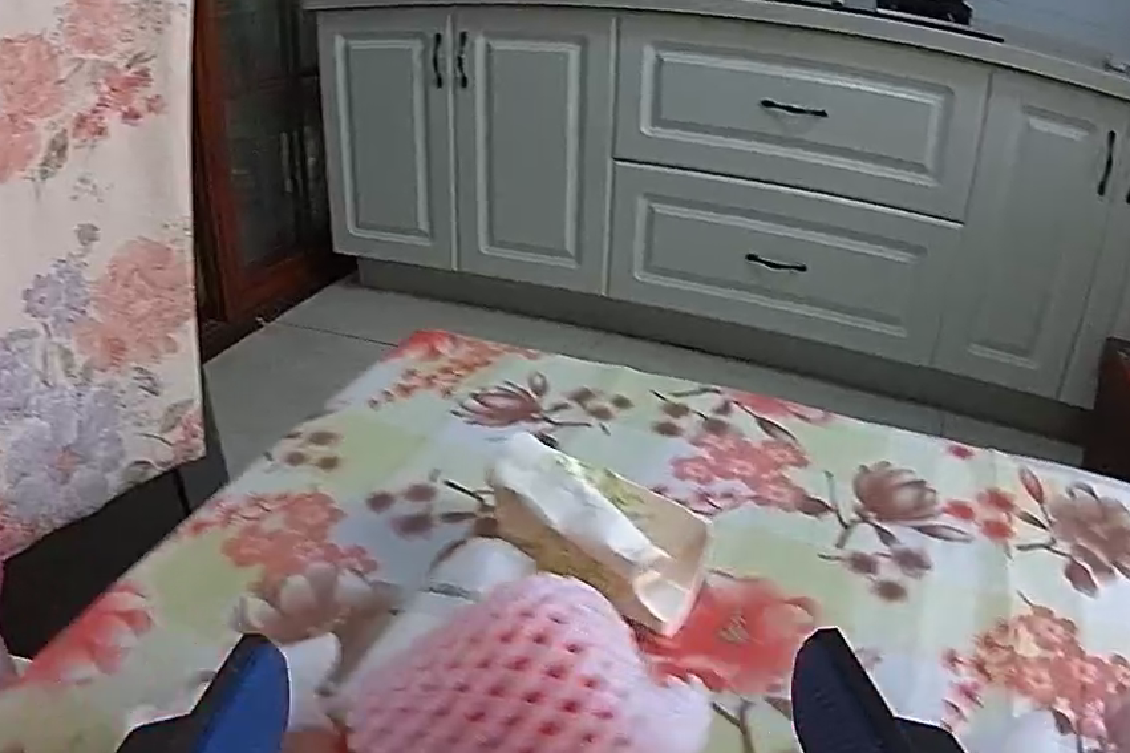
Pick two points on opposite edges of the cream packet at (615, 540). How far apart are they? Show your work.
Real span ≈ 10.0 cm
Edges: (489, 469), (698, 588)
Span in pixels = sqrt((698 - 489)^2 + (588 - 469)^2) = 241 px
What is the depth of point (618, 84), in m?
1.573
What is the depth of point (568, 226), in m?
1.786
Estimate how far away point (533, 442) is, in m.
0.347
